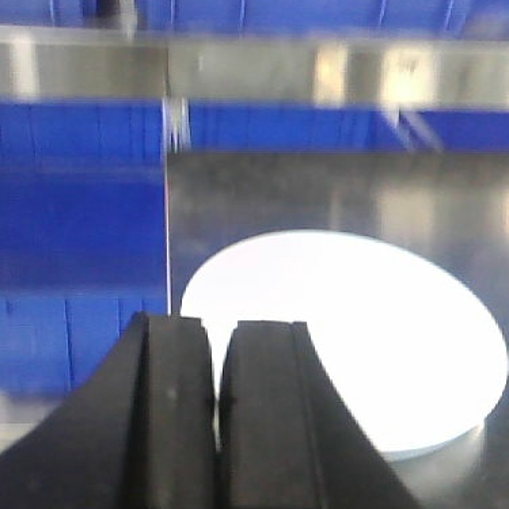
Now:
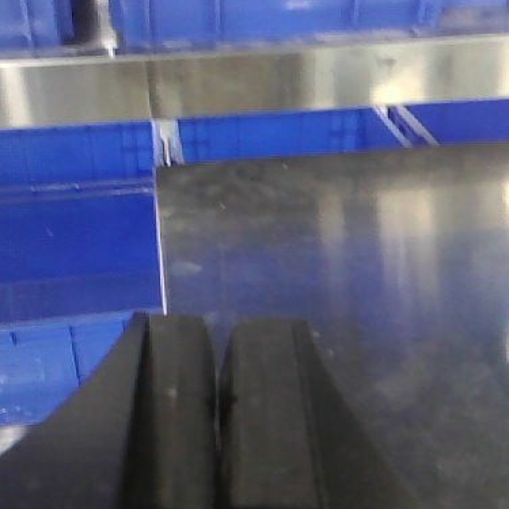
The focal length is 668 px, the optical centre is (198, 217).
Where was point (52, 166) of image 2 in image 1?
[58, 143]
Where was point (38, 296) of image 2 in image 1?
[34, 271]
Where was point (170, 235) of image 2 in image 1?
[178, 217]
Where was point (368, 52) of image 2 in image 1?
[392, 51]
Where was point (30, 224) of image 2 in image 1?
[32, 198]
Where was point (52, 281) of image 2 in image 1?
[49, 257]
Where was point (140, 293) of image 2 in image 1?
[136, 277]
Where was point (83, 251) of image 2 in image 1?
[83, 230]
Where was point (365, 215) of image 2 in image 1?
[375, 213]
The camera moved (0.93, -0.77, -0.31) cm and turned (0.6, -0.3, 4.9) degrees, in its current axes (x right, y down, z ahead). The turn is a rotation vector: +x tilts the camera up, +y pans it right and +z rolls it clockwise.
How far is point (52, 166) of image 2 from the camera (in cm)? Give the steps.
Same point in image 1: (58, 143)
Lens distortion: small
Corrected for the turn = (58, 143) rotated by (-0.6, 0.3, -4.9) degrees = (56, 162)
Shift in x = 56 - 52 = 4 px, too small to triangulate
Depth by eye: about 141.8 cm
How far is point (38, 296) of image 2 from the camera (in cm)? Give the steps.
Same point in image 1: (34, 271)
Lens distortion: small
Corrected for the turn = (34, 271) rotated by (-0.6, 0.3, -4.9) degrees = (43, 292)
Shift in x = 43 - 38 = 5 px, too small to triangulate
Depth by eye: about 111.2 cm
